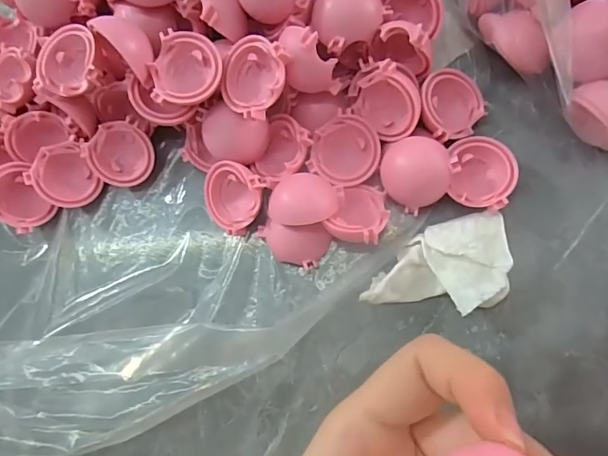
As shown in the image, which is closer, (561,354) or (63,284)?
(561,354)

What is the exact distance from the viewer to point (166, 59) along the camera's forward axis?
0.617ft

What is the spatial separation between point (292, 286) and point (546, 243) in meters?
0.110

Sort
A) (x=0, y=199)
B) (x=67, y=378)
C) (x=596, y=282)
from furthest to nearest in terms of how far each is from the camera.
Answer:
(x=0, y=199) > (x=596, y=282) > (x=67, y=378)

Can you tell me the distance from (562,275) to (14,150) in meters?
0.247

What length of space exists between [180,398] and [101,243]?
0.083 meters

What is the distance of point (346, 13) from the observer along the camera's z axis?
18.3 centimetres

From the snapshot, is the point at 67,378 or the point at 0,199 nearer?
the point at 67,378

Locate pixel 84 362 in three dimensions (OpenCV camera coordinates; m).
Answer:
(-0.081, 0.050, 0.168)

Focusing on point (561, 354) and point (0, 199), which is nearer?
point (561, 354)

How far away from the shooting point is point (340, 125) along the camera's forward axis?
0.645 ft

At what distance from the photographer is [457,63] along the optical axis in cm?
20.5

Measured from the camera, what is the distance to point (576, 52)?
0.166 metres

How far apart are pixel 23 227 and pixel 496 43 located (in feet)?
0.727

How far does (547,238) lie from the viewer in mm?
193

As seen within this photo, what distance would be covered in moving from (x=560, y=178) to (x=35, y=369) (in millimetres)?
222

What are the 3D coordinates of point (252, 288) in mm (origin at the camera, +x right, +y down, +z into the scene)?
(-23, 27, 202)

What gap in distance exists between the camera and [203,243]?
0.210 meters

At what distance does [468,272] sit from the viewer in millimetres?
182

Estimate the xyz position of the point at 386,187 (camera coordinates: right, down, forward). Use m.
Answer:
(0.035, -0.017, 0.194)

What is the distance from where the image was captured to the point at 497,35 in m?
0.189

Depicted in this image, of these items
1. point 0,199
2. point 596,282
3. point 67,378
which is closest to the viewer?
point 67,378

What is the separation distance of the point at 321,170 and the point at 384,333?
0.074 m
